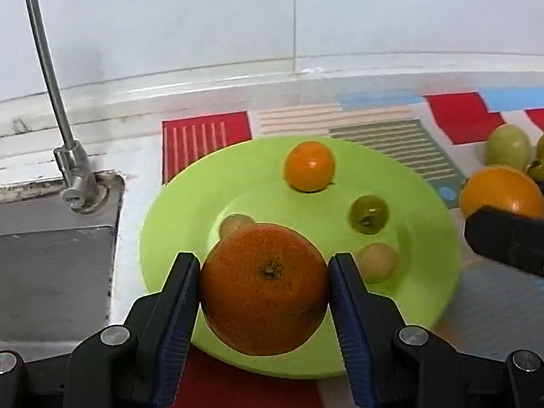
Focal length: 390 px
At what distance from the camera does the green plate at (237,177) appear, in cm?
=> 31.5 centimetres
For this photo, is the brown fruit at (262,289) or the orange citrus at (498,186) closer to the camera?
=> the brown fruit
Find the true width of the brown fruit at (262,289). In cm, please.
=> 3.7 centimetres
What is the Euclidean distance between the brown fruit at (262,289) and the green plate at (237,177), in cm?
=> 21.6 centimetres
